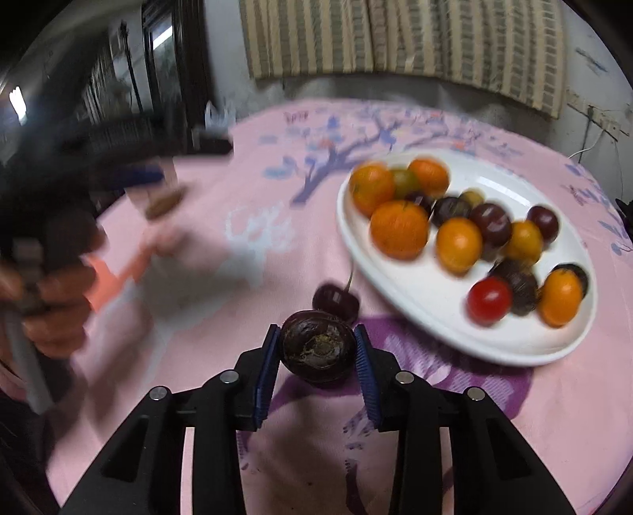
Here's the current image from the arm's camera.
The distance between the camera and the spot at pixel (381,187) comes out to 6.8 inches.
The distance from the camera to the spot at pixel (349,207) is 7.4 inches.
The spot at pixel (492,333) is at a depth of 4.9 inches.
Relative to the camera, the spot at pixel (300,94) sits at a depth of 40.0 inches.
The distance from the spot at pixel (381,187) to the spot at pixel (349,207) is 1.2 inches.
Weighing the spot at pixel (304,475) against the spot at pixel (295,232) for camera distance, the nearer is the spot at pixel (304,475).
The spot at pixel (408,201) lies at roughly 7.2 inches from the camera.
